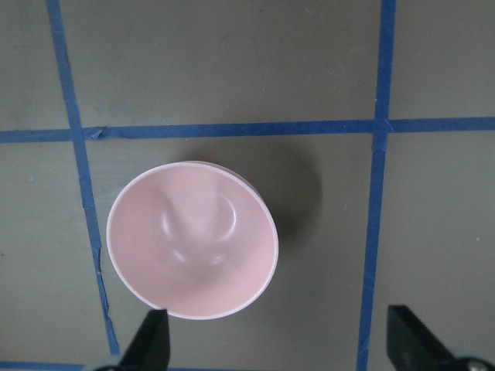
**Question:** How deep is the bowl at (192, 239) relative to the fingertips, in the gripper's pointing direction? A rough figure will do.
**Answer:** 139mm.

**Question:** What lateral correction lines the TCP up with the bowl? A rough figure will do.
**Answer:** Left: 61mm.

